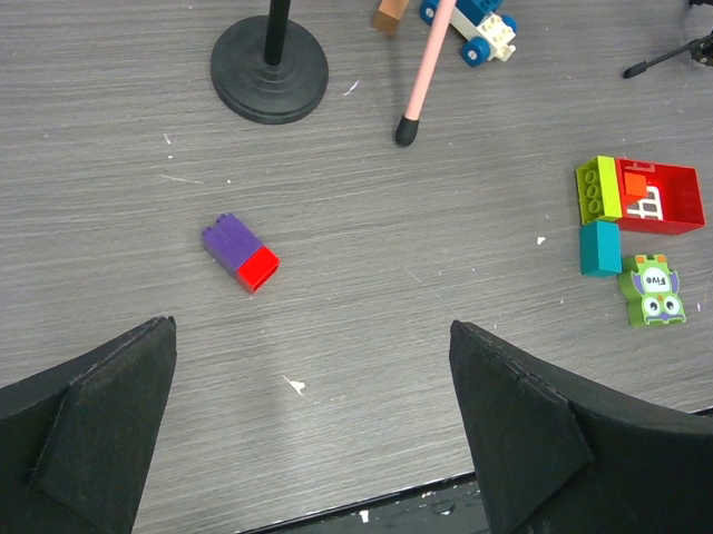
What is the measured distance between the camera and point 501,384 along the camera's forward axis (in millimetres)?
109

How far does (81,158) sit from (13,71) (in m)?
0.102

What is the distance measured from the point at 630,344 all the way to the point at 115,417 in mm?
505

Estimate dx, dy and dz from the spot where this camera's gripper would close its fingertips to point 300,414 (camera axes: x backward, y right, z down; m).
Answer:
(-0.243, -0.033, 0.103)

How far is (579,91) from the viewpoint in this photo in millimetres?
555

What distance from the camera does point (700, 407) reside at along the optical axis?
1.612ft

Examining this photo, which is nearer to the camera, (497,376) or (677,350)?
(497,376)

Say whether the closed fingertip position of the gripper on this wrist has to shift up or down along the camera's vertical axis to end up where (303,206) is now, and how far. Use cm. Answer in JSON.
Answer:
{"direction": "up", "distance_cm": 7.4}

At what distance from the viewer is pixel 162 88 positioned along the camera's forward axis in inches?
16.95

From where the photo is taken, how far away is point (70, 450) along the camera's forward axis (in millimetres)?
82

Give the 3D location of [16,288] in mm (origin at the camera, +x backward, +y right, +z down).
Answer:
(-358, -270, 17)

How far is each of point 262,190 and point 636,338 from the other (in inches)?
15.43

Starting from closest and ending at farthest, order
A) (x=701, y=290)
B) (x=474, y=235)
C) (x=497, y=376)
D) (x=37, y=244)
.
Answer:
(x=497, y=376), (x=37, y=244), (x=474, y=235), (x=701, y=290)

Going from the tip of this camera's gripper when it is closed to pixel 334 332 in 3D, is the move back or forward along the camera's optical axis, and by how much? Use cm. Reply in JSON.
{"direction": "forward", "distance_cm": 26.8}

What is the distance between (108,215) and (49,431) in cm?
36.0

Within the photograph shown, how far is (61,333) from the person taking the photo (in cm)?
35.9

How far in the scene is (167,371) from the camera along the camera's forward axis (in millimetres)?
137

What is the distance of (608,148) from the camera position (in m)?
0.545

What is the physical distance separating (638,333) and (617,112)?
0.248 m

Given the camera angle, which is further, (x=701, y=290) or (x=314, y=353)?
(x=701, y=290)

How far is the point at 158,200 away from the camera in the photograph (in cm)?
40.5

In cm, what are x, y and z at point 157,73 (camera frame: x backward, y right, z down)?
(-43.2, -18.5, -18.0)

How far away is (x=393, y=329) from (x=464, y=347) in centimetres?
29.6

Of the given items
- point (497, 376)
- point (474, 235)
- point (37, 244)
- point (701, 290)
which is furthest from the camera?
point (701, 290)

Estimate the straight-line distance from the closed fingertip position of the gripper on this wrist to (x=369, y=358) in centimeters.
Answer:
27.8

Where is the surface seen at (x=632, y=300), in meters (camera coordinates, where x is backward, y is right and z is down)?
(-0.494, 0.271, 0.034)
